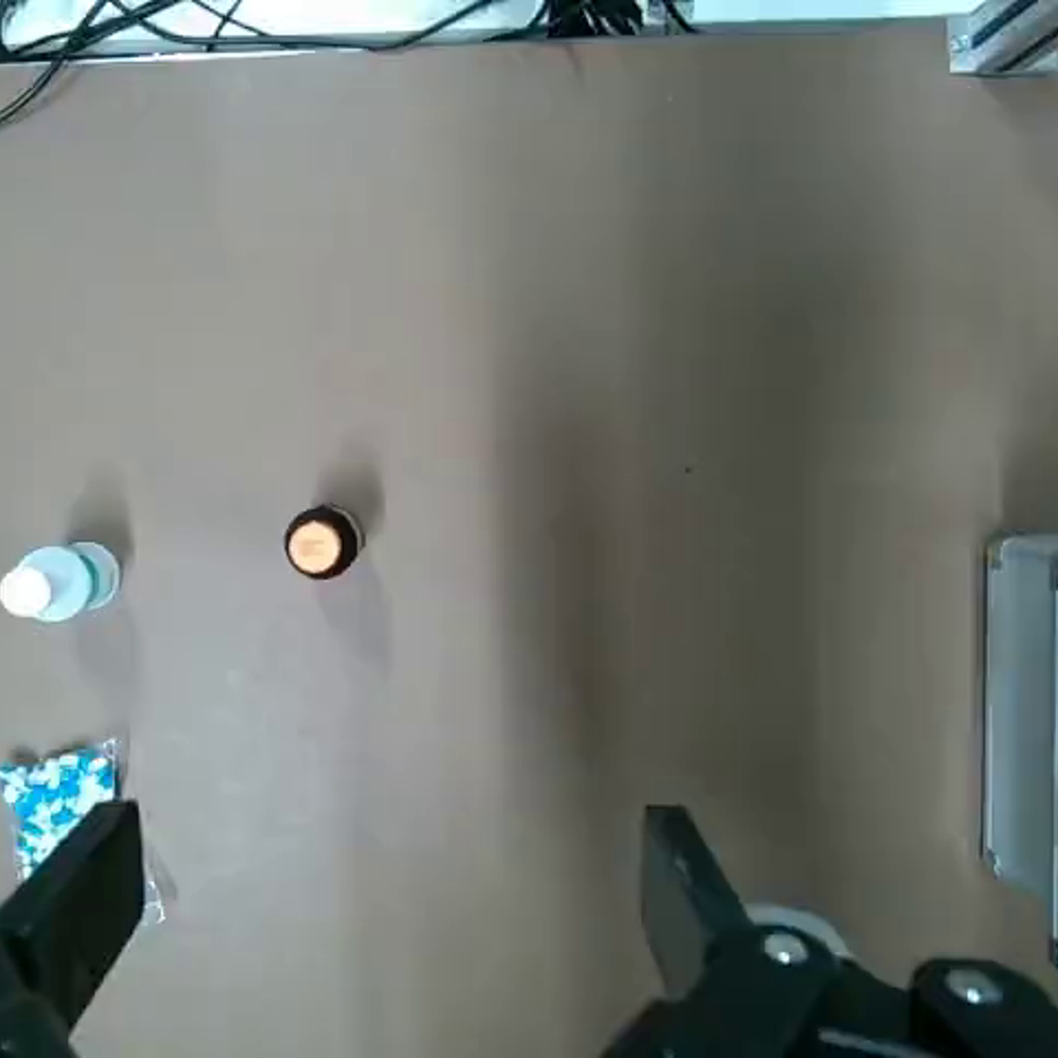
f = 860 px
> The white bottle at [58, 583]: how wide (metres)?
0.044 meters
> What is the distance between the camera and the white bottle at [58, 583] (metres)?
0.508 meters
